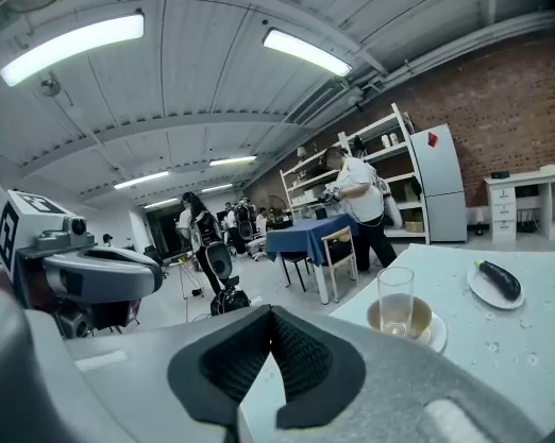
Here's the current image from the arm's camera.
Is point (292, 300) nearer the camera than point (304, 186), or is it the reverse?
Answer: point (292, 300)
Checking: how far is point (400, 201) from my camera right now? Use meters.
Answer: 2.37
Between point (319, 273) and point (230, 129), how much farther out is the latter? Use meters.
Answer: 1.49
Does the gap between the lens and point (148, 155) exceed 4 meters?
Answer: no
What is the direct line distance between point (304, 186) and point (400, 201)? Use meters.
Answer: 2.16
What distance separates point (170, 226) from the camera? Use meters.
Answer: 4.72
Could you tell me how far apart point (292, 300) and point (170, 226) really are? Use meters.
Answer: 4.84
